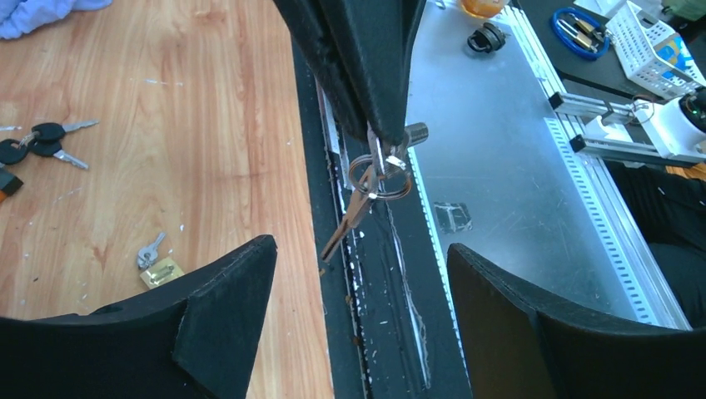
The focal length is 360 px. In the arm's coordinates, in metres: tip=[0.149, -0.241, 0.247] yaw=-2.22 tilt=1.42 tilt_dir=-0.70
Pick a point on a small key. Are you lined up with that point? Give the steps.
Small key: pixel (18, 151)
Going straight down, the gripper lands at: (275, 341)
Offset right in the picture ≈ -0.253 m
Offset up in the picture ≈ 0.137 m
Picture right, in the arm's axes = (cos(yaw), sin(yaw)) = (cos(-2.22), sin(-2.22)) = (-0.605, -0.797)
Picture up, in the arm's axes = (-sin(yaw), cos(yaw)) = (0.797, -0.605)
Move = offset right × picture right + offset up × picture up = -0.253 × (-0.605, -0.797) + 0.137 × (0.797, -0.605) = (0.262, 0.119) m
Goal = tip + move = (0.149, -0.241) + (0.262, 0.119) = (0.411, -0.122) m
Length of the move = √(0.262² + 0.119²) = 0.288 m
Lined up (within 0.02 m)? 0.288 ≥ 0.02, so no
